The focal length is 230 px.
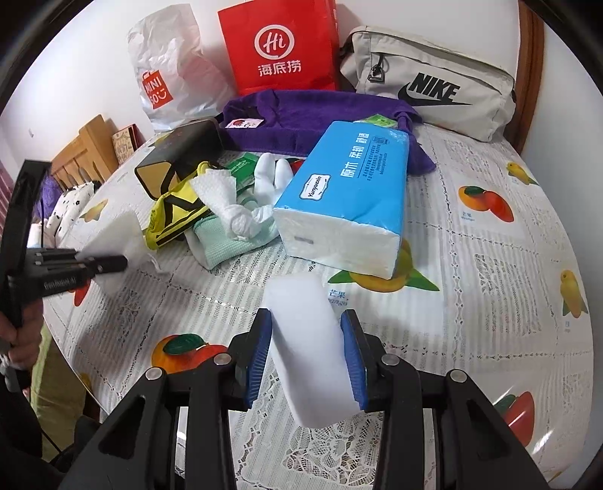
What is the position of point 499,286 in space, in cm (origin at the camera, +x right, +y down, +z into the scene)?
(17.1, 2.7, 15.2)

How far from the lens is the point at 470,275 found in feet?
0.54

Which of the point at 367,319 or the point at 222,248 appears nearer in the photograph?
the point at 367,319

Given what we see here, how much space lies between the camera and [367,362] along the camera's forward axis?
0.07 metres

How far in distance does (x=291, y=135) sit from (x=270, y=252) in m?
0.17

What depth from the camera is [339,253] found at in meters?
0.17

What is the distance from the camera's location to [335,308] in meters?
0.16

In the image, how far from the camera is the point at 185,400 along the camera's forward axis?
0.06m

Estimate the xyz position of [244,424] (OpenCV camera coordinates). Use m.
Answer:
(-0.040, 0.110, 0.119)

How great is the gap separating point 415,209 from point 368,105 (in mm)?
271

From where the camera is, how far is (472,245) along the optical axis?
0.18 meters

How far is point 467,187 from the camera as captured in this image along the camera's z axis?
0.23m

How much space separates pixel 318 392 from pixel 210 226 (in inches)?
6.80

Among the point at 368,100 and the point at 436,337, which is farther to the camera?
the point at 368,100

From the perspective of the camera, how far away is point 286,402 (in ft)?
0.42

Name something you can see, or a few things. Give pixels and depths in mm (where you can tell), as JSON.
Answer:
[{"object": "Miniso bag", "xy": [170, 75]}, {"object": "red paper bag", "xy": [279, 45]}, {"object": "fruit-print tablecloth", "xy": [490, 264], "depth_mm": 166}, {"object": "twisted white paper towel", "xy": [234, 211], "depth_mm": 181}, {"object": "pouch", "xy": [117, 234]}, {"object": "Nike bag", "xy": [430, 79], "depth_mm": 273}]

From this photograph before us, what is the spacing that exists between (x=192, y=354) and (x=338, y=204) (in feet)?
0.50

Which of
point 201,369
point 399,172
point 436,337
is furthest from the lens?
point 399,172
